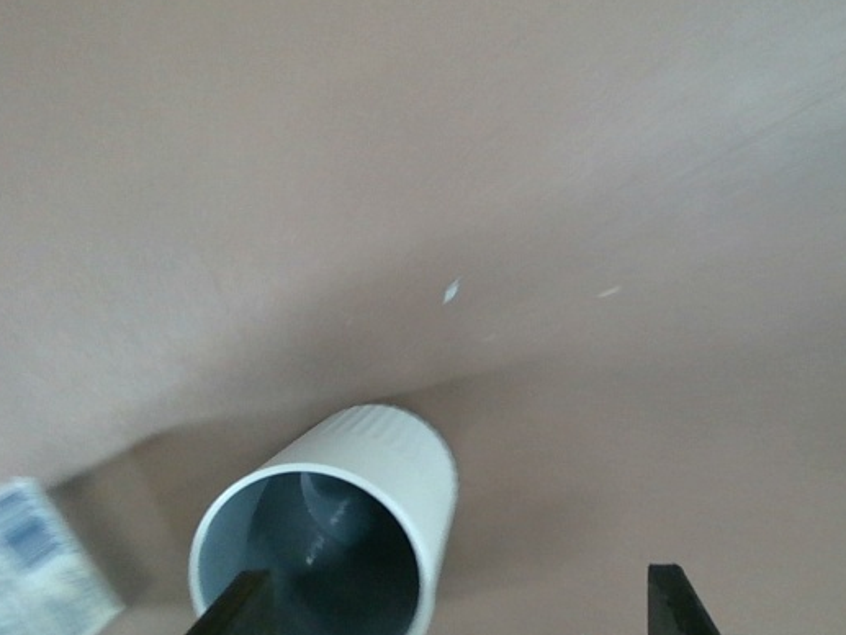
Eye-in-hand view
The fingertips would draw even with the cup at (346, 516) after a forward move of twelve centimetres.
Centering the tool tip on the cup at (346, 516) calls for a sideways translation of six centimetres left.
